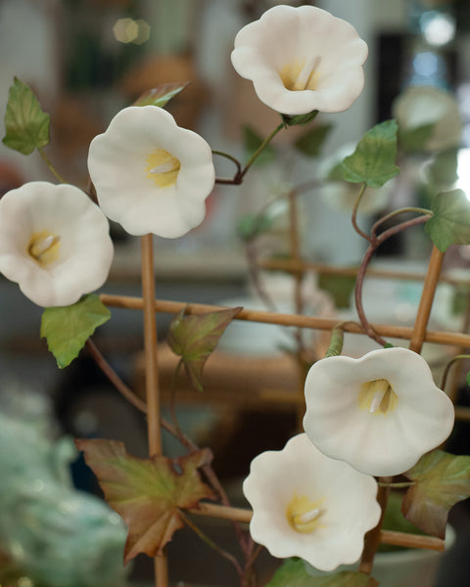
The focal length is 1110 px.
What would the green stem located at (211, 542) measure tip to tip? Report lengths in millimeters. Answer in JSON.
=> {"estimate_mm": 36}
Width of the mottled green leaf located at (147, 491) greater than 100 millimeters? Answer in JSON.
=> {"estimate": false}
please estimate depth for the diagonal bamboo rod located at (383, 534)
Report lengths in millimeters. Answer in JSON.
=> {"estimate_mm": 479}
How broad is the white porcelain flower located at (376, 410)? Report lengths in millimeters. Answer in JSON.
=> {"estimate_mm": 54}
